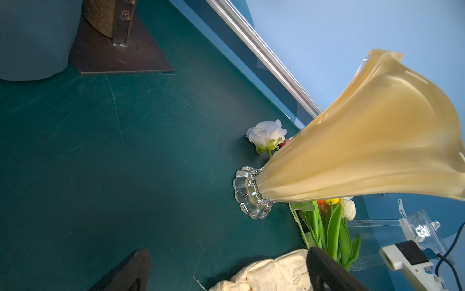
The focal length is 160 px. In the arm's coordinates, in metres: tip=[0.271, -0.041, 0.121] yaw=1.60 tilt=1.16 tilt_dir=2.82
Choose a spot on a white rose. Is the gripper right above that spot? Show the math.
White rose: at (267, 134)
Where the gripper would land: (165, 256)
Gap right in the picture ≈ 0.134 m
Gap up in the picture ≈ 0.184 m
Picture right, in the arm's axes = (cos(yaw), sin(yaw)) = (cos(1.60), sin(1.60)) = (-0.029, 1.000)
Picture up, in the arm's axes = (-sin(yaw), cos(yaw)) = (-1.000, -0.029)
Move = gap right × picture right + gap up × picture up = 0.134 × (-0.029, 1.000) + 0.184 × (-1.000, -0.029) = (-0.188, 0.129) m
New position = tip + move = (0.271, -0.041) + (-0.188, 0.129) = (0.083, 0.088) m
Length of the move = √((-0.188)² + 0.129²) = 0.228 m
Lined up (within 0.02 m)? 0.228 ≥ 0.02, so no
